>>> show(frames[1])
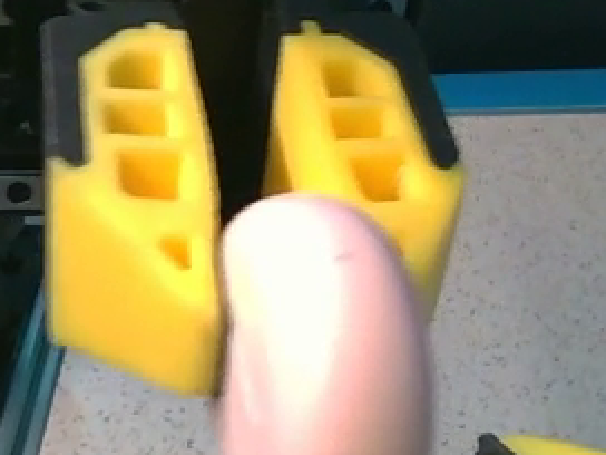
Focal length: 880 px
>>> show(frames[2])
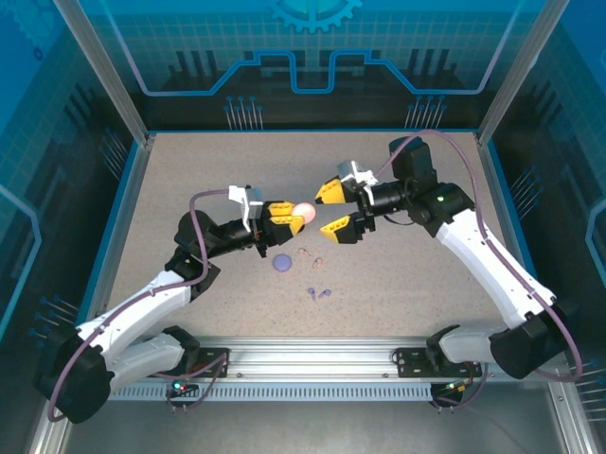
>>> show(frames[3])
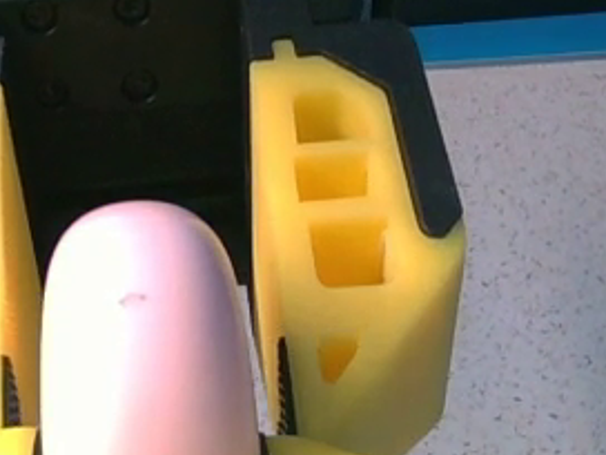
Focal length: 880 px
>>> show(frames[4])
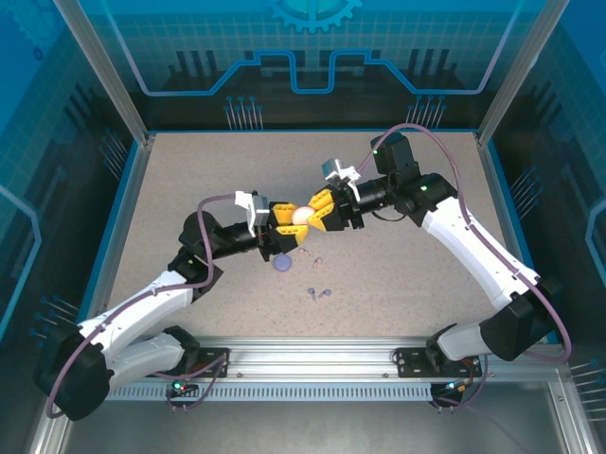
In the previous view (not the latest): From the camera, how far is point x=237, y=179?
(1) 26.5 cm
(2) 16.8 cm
2
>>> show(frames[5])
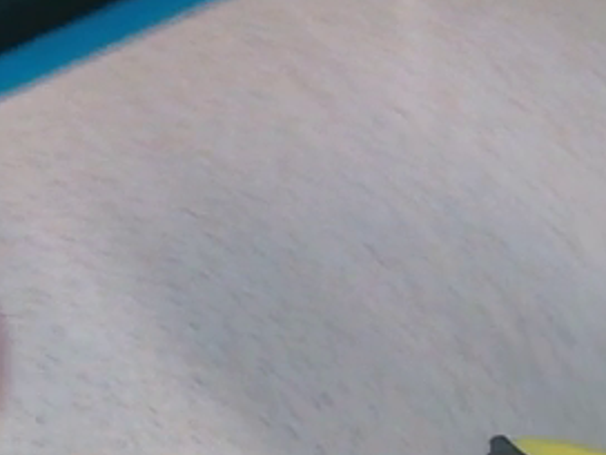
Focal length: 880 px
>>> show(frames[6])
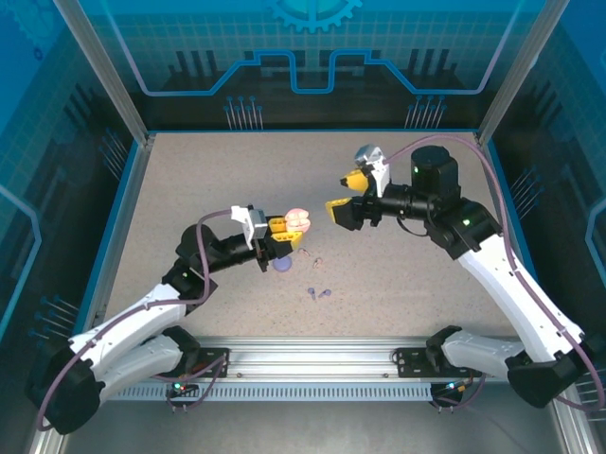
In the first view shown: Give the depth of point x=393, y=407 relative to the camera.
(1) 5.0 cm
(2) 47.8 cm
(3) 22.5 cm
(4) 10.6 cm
4
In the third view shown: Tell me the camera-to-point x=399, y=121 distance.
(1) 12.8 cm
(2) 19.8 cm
1
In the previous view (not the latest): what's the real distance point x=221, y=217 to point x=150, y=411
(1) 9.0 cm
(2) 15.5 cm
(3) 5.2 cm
2
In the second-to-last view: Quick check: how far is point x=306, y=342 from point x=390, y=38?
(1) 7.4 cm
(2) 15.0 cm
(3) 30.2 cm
3
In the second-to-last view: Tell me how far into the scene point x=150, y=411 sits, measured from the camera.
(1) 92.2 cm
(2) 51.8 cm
2
